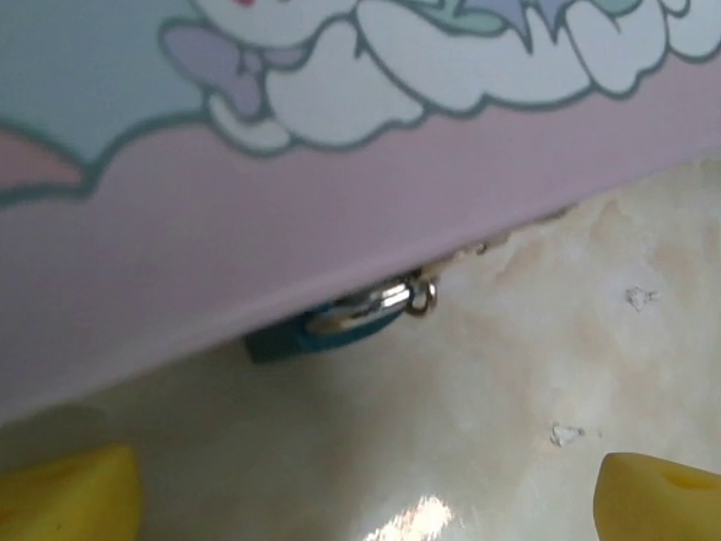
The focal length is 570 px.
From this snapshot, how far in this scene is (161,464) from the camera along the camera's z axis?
0.10 meters

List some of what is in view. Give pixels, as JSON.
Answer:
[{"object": "padlock", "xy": [324, 331]}]

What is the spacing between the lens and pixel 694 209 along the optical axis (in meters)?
0.19

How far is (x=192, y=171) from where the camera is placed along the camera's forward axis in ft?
0.12

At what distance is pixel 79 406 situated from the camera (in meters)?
0.10

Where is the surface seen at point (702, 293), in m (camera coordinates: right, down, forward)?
(0.114, 0.008, 0.187)

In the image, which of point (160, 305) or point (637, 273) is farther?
point (637, 273)

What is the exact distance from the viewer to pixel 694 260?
0.618ft

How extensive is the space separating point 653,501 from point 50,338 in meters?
0.08

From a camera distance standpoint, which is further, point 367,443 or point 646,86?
point 367,443

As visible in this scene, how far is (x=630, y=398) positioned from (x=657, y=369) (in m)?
0.02

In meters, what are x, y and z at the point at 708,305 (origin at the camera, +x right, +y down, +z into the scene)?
(0.116, 0.012, 0.188)

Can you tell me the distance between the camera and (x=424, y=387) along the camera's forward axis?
130 millimetres

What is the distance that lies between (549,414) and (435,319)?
0.04 m

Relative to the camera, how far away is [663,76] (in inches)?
2.55

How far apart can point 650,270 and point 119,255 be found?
17.7 centimetres

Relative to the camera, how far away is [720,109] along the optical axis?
0.07 m

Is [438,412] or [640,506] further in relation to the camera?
[438,412]
